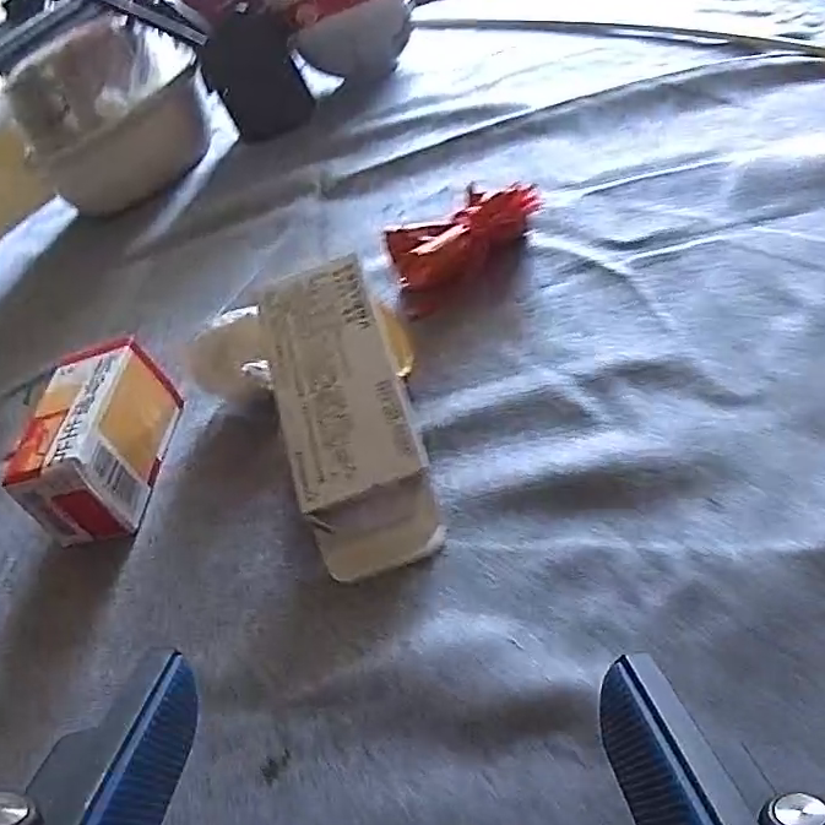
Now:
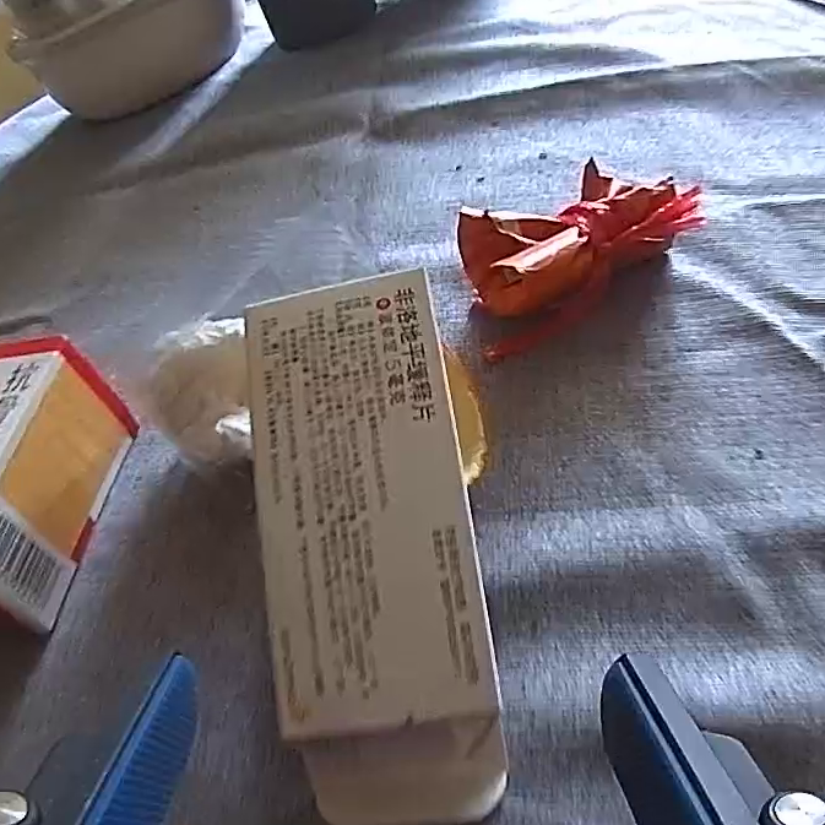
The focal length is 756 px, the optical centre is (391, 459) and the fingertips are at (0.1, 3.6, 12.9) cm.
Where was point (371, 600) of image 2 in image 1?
[346, 425]
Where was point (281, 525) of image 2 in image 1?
[290, 398]
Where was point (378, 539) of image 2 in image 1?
[347, 394]
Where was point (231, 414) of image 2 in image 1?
[252, 361]
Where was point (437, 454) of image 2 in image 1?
[374, 344]
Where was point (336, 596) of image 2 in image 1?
[326, 428]
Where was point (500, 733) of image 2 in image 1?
[436, 503]
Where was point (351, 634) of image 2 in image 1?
[336, 446]
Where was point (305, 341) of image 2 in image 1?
[293, 300]
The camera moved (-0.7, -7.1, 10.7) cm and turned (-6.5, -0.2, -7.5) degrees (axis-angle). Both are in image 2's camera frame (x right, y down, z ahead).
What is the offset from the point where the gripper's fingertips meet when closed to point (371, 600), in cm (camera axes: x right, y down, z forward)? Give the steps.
Match in image 1: (346, 425)
Lens distortion: small
Without the rotation = (346, 425) rotated by (6.5, 0.2, 7.5) degrees = (359, 333)
Parallax in y = 333 - 600 = -267 px
Pixels from centre = 333 - 459 = -126 px
Depth = (focal length · move down - pixels from centre · move ahead) / parallax = (756 · (-7.1) - (-126) · 10.7) / (-267) = (-5367.6 - (-1348.2)) / (-267) = -4019.4 / (-267) = 15.1 cm
Right of the camera = (x - centre x) · depth / focal length = (371 - 391) · 15.1 / 756 = -0.4 cm
Down from the camera = (y - centre y) · depth / focal length = (600 - 459) · 15.1 / 756 = 2.8 cm
Offset = (right, down, depth) - fingertips = (-0.4, 2.8, 15.1) - (0.1, 3.6, 12.9) = (-0.5, -0.8, 2.2) cm
Between the fingers? no
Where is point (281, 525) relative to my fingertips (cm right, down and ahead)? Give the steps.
Match in image 1: (290, 398)
Lens distortion: small
Without the rotation = (290, 398) rotated by (6.5, 0.2, 7.5) degrees = (306, 298)
Parallax in y = 298 - 525 = -227 px
Pixels from centre = 298 - 459 = -161 px
Depth = (focal length · move down - pixels from centre · move ahead) / parallax = (756 · (-7.1) - (-161) · 10.7) / (-227) = (-5367.6 - (-1722.7)) / (-227) = -3644.9 / (-227) = 16.1 cm
Right of the camera = (x - centre x) · depth / focal length = (281 - 391) · 16.1 / 756 = -2.3 cm
Down from the camera = (y - centre y) · depth / focal length = (525 - 459) · 16.1 / 756 = 1.4 cm
Offset = (right, down, depth) - fingertips = (-2.3, 1.4, 16.1) - (0.1, 3.6, 12.9) = (-2.4, -2.2, 3.2) cm
Between the fingers? no
